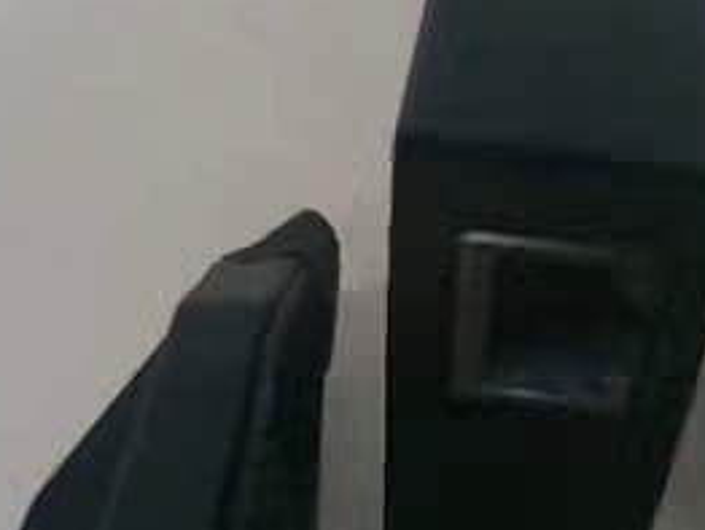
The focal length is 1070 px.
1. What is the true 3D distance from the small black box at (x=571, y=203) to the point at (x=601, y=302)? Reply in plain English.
I'd say 0.008 m.
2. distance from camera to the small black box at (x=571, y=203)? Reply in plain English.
That's 0.070 m.
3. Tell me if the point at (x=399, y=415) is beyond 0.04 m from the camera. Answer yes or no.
Yes
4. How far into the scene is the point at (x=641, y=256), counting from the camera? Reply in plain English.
The point at (x=641, y=256) sits about 0.071 m away.
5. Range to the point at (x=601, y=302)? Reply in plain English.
Roughly 0.074 m.
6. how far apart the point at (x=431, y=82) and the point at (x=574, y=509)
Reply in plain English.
Straight line: 0.036 m.
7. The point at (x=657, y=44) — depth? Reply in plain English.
It's 0.079 m away.
